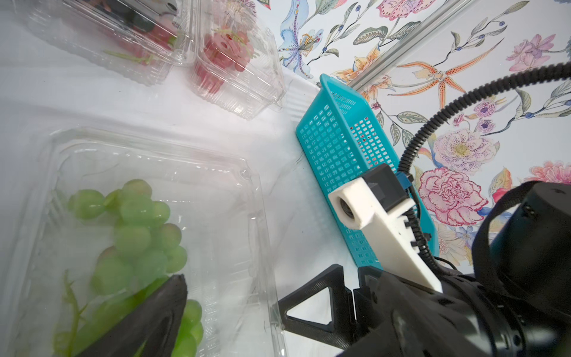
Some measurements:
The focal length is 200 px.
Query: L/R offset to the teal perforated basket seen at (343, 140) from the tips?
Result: 9.6 centimeters to the right.
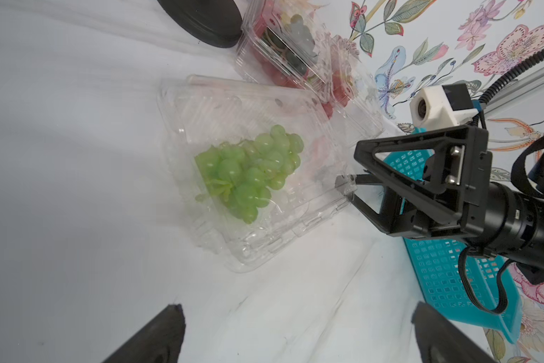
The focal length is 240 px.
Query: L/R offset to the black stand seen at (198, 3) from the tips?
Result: 11.5 centimeters to the left.
